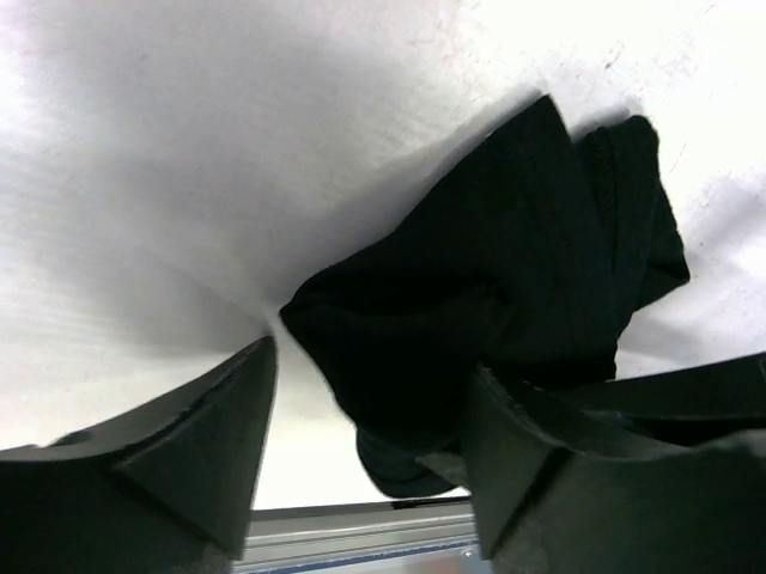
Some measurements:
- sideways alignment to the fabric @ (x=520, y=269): 0.044 metres right
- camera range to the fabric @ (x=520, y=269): 0.133 metres
